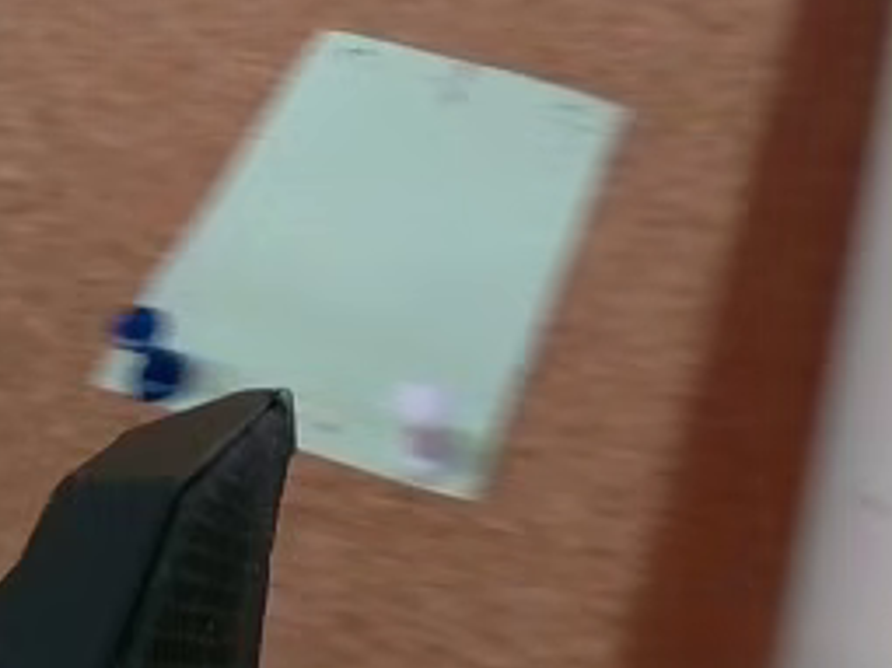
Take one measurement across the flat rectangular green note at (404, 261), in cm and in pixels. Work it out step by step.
Real span ~ 5.1 cm
Opposite edges: (215, 194), (548, 313)
Apparent span = sqrt((548 - 215)**2 + (313 - 194)**2) = 354 px
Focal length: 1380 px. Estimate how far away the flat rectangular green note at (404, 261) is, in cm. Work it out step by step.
Distance from the camera = focal length * real span / apparent span = 1380 * 5.1 / 354 = 19.9 cm
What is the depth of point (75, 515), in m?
0.077
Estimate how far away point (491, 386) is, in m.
0.178
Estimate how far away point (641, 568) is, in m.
0.162
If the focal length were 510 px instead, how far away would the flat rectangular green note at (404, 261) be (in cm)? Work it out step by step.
Distance from the camera = focal length * real span / apparent span = 510 * 5.1 / 354 = 7.3 cm
